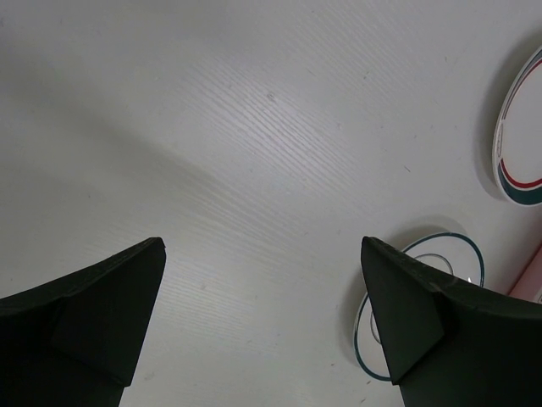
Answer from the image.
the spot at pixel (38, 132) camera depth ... 0.189m
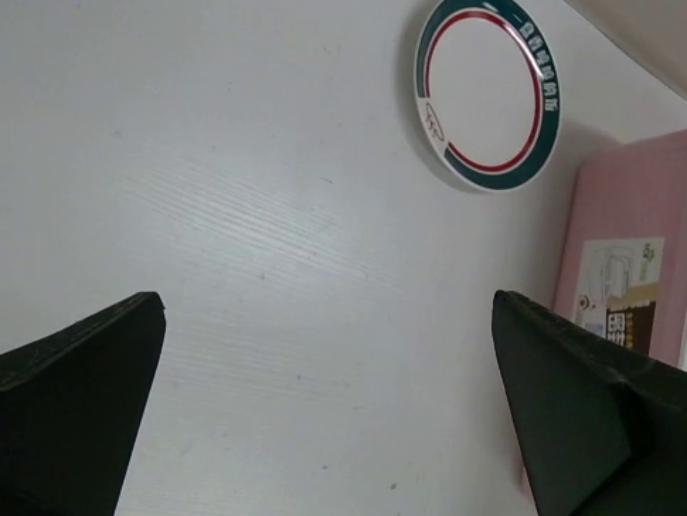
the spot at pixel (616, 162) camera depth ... 0.521m
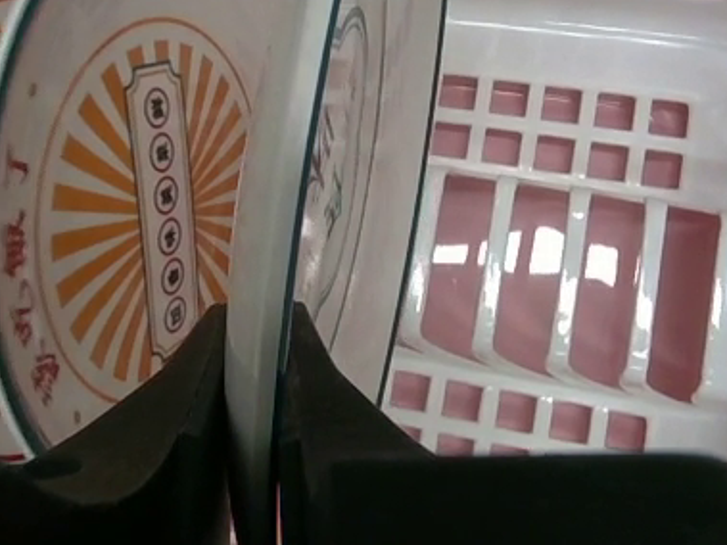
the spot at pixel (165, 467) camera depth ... 0.071m
